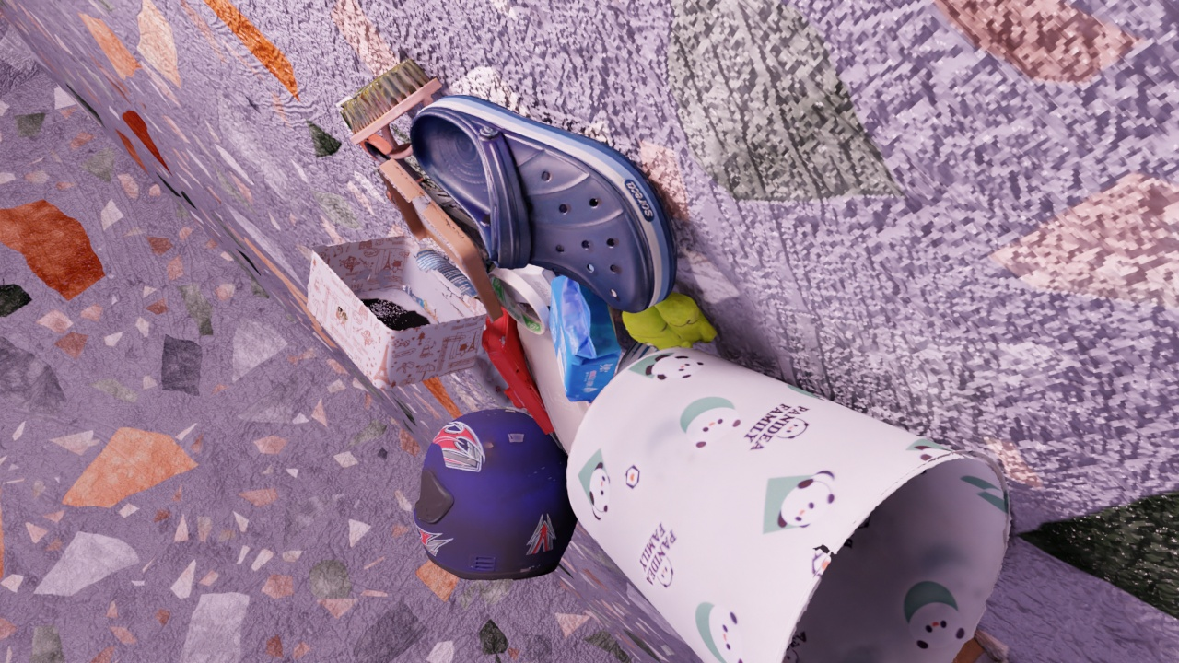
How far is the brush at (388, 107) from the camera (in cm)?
75.8
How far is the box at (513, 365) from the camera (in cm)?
105.2
